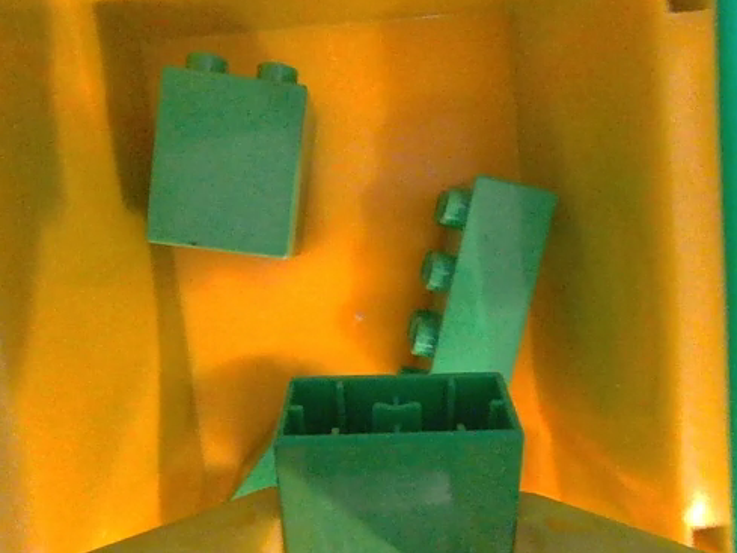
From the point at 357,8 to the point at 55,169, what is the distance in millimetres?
81

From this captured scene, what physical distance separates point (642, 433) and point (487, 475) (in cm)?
4.6

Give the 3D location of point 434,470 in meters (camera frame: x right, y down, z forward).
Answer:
(0.009, 0.025, 0.074)

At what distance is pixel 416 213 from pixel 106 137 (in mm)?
78

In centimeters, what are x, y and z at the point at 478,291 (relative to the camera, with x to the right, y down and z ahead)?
(2.5, 0.4, 13.3)

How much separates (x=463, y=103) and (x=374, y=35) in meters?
0.03

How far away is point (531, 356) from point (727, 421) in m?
0.07

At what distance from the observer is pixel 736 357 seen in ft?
0.29

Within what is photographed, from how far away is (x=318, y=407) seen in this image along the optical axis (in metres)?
0.09

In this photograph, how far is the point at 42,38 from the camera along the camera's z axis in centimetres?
10.9

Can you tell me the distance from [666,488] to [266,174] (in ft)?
0.33

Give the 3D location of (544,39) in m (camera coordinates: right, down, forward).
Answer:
(0.040, -0.054, 0.135)

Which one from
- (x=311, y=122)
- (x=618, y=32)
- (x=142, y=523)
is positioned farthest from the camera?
(x=311, y=122)

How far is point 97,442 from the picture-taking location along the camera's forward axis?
0.11 m

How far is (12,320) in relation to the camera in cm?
9.2

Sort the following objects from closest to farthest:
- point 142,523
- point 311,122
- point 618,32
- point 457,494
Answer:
1. point 457,494
2. point 618,32
3. point 142,523
4. point 311,122

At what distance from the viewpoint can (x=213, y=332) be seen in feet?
0.54

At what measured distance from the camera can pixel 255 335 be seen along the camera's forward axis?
165 millimetres

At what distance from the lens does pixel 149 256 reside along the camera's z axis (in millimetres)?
145

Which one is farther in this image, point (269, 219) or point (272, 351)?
point (272, 351)

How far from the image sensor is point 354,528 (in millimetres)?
77

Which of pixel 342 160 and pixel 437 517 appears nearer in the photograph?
pixel 437 517

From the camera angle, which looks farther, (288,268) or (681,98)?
(288,268)
